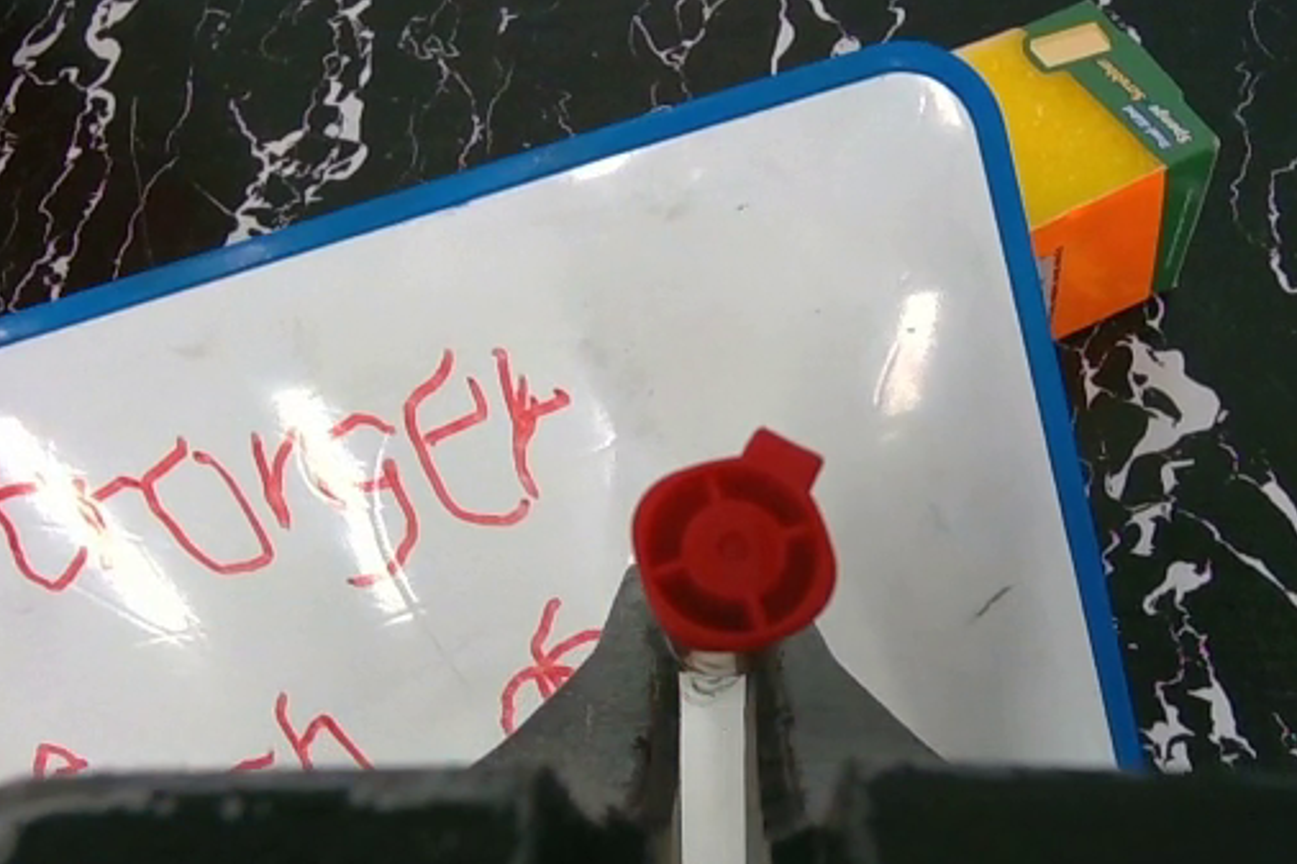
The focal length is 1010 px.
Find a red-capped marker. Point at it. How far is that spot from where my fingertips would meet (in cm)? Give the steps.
Where the fingertips would meet: pixel (721, 604), depth ≈ 14.9 cm
Red-capped marker: pixel (736, 562), depth ≈ 8.4 cm
Forward = object depth − fingertip depth = 8.4 − 14.9 = -6.5 cm
Right of the fingertips ≈ 0.2 cm
Down from the fingertips ≈ -1.2 cm
Distance = √(forward² + right² + down²) = √((-6.5)² + 0.2² + (-1.2)²) = 6.6 cm
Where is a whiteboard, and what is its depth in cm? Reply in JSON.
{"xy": [275, 501], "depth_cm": 21.8}
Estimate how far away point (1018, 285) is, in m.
0.204
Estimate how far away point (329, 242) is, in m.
0.206
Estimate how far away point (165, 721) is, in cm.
23.0
